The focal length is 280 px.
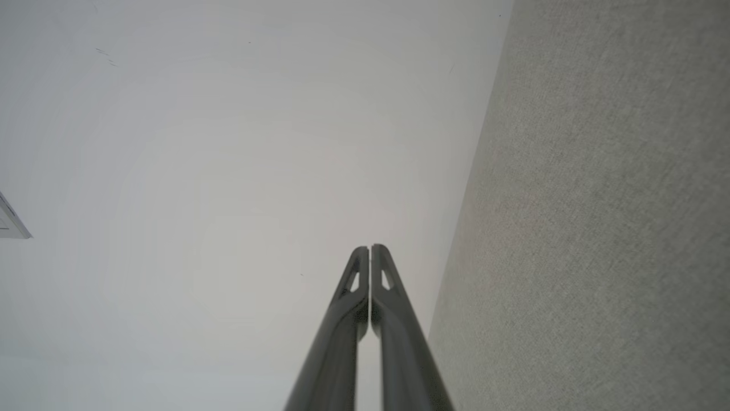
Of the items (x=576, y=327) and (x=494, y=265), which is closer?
(x=576, y=327)

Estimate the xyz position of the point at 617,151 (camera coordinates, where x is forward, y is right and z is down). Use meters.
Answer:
(0.156, 0.144, -0.030)

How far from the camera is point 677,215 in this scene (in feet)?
0.403

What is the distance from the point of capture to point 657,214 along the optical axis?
13.2 cm

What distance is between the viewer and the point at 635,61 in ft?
0.474

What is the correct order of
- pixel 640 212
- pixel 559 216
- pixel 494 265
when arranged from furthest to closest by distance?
pixel 494 265 > pixel 559 216 > pixel 640 212

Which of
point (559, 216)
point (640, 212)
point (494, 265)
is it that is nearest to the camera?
point (640, 212)

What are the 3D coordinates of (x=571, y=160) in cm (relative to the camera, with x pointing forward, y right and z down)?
(19.2, 14.4, -3.0)

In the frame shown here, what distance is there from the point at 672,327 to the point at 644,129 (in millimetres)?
98

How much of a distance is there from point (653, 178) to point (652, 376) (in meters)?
0.099

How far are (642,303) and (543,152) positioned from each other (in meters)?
0.127

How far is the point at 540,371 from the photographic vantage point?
219mm

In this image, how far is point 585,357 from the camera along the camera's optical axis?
0.574 feet

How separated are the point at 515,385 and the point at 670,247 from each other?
0.193 m

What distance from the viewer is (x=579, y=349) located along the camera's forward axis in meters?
0.179

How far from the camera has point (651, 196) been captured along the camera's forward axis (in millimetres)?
136

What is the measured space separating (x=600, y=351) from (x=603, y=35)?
19.4cm

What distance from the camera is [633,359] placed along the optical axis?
0.143 metres

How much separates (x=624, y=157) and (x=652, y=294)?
7.3 centimetres

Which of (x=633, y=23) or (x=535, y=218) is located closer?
(x=633, y=23)

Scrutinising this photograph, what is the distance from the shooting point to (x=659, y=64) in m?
0.130

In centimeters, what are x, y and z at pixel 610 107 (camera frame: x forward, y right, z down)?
(16.0, 14.5, -5.7)

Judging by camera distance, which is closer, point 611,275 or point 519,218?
point 611,275
